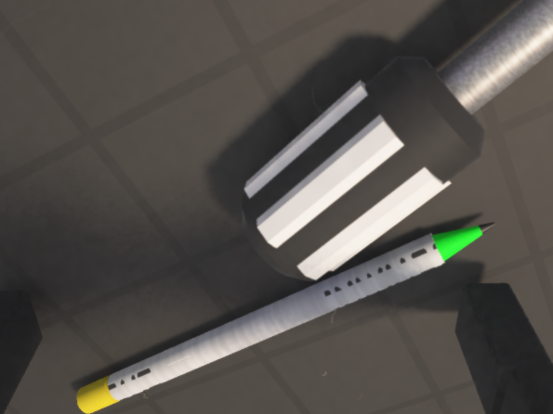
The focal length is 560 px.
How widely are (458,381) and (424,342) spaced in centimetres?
1.9

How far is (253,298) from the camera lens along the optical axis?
13.4 cm

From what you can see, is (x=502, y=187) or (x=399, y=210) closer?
(x=399, y=210)

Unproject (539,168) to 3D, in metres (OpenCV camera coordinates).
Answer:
(0.054, -0.008, 0.115)

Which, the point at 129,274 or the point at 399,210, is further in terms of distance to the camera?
the point at 129,274

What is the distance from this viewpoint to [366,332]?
5.51 inches

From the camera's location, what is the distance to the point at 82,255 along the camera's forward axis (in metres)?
0.13

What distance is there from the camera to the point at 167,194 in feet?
0.39

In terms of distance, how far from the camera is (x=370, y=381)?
15.0 cm

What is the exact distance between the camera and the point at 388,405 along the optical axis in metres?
0.16

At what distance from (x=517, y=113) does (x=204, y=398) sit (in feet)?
0.35

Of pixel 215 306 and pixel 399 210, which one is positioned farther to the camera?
pixel 215 306

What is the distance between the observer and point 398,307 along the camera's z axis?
136mm

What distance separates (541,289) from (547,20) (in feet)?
0.24

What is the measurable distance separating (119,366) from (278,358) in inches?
1.63

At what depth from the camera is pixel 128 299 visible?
133 millimetres

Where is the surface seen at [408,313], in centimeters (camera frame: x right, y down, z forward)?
(3.2, 2.6, 13.7)
